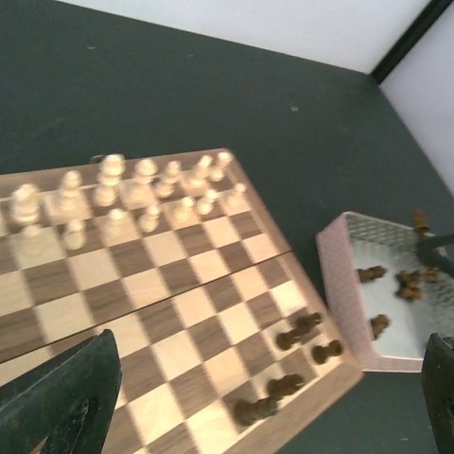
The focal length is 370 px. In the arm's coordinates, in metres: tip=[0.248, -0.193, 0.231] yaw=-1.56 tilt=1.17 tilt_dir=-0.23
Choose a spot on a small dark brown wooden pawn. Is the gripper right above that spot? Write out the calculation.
Small dark brown wooden pawn: at (322, 354)
Where the gripper would land: (121, 448)
Error right in the picture ≈ 0.152 m
Error up in the picture ≈ 0.084 m
Picture right, in the arm's axes = (cos(yaw), sin(yaw)) = (cos(-1.56), sin(-1.56)) = (0.011, -1.000)
Picture up, in the arm's axes = (-sin(yaw), cos(yaw)) = (1.000, 0.011)
Move = error right × picture right + error up × picture up = 0.152 × (0.011, -1.000) + 0.084 × (1.000, 0.011) = (0.086, -0.151) m
Goal = tip + move = (0.248, -0.193) + (0.086, -0.151) = (0.334, -0.344) m
Distance to move = √(0.086² + (-0.151)²) = 0.174 m
Lined up (within 0.02 m)? 0.174 ≥ 0.02, so no
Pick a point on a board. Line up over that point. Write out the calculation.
Board: at (196, 295)
Where the gripper would land: (121, 448)
Error right in the picture ≈ 0.032 m
Error up in the picture ≈ 0.117 m
Picture right, in the arm's axes = (cos(yaw), sin(yaw)) = (cos(-1.56), sin(-1.56)) = (0.011, -1.000)
Picture up, in the arm's axes = (-sin(yaw), cos(yaw)) = (1.000, 0.011)
Move = error right × picture right + error up × picture up = 0.032 × (0.011, -1.000) + 0.117 × (1.000, 0.011) = (0.117, -0.031) m
Goal = tip + move = (0.248, -0.193) + (0.117, -0.031) = (0.365, -0.224) m
Distance to move = √(0.117² + (-0.031)²) = 0.121 m
Lined up already (within 0.02 m)? 0.121 ≥ 0.02, so no
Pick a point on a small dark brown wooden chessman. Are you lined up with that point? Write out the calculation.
Small dark brown wooden chessman: at (380, 322)
Where the gripper would land: (121, 448)
Error right in the picture ≈ 0.249 m
Error up in the picture ≈ 0.143 m
Picture right, in the arm's axes = (cos(yaw), sin(yaw)) = (cos(-1.56), sin(-1.56)) = (0.011, -1.000)
Picture up, in the arm's axes = (-sin(yaw), cos(yaw)) = (1.000, 0.011)
Move = error right × picture right + error up × picture up = 0.249 × (0.011, -1.000) + 0.143 × (1.000, 0.011) = (0.146, -0.247) m
Goal = tip + move = (0.248, -0.193) + (0.146, -0.247) = (0.394, -0.440) m
Distance to move = √(0.146² + (-0.247)²) = 0.287 m
Lined up (within 0.02 m)? 0.287 ≥ 0.02, so no
